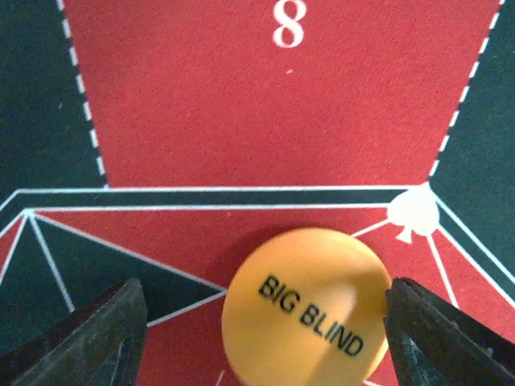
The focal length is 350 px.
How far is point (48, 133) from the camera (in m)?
0.094
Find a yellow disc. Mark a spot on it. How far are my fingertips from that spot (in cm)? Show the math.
Where the fingertips would meet: at (264, 300), depth ≈ 9.5 cm
Yellow disc: at (304, 309), depth ≈ 8.9 cm
Ahead = object depth − fingertip depth = 8.9 − 9.5 = -0.6 cm
Right of the fingertips ≈ 1.0 cm
Down from the fingertips ≈ 0.0 cm
Distance = √(ahead² + right² + down²) = √((-0.6)² + 1.0² + 0.0²) = 1.2 cm
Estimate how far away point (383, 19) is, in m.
0.098
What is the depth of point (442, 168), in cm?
10.0
